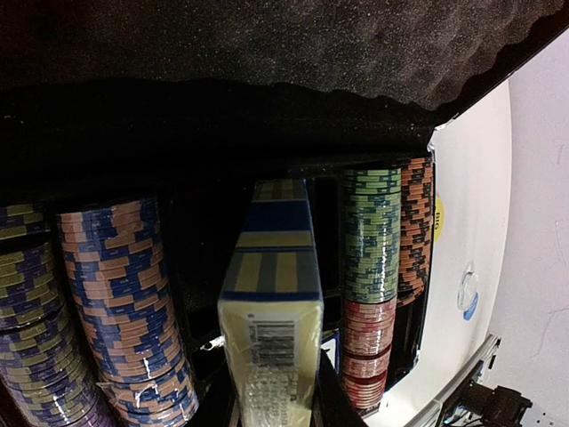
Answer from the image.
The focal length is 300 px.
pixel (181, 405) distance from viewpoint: 10.6 cm.
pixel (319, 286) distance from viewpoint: 6.0 cm.
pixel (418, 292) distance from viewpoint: 20.1 cm.
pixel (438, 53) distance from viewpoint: 13.4 cm.
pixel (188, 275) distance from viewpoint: 14.3 cm.
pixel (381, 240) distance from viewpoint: 16.6 cm.
